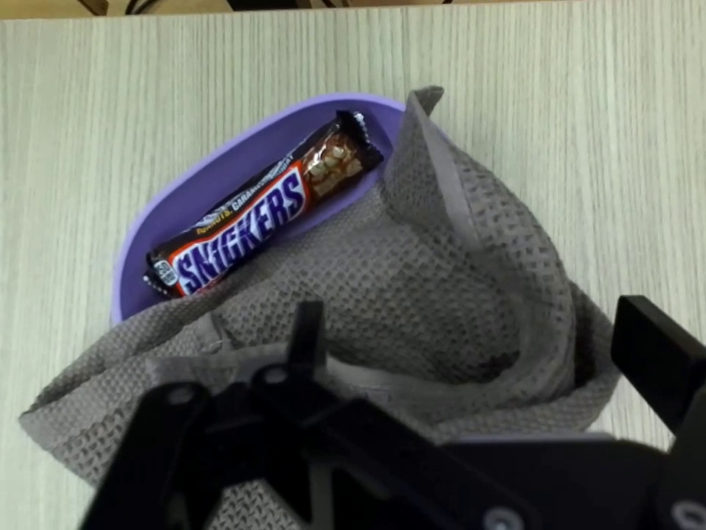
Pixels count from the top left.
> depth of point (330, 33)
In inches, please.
11.2 in
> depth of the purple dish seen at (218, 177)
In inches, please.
10.4 in
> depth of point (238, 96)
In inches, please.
11.3 in
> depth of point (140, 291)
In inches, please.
10.5 in
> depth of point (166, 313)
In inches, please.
10.0 in
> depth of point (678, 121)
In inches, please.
10.5 in
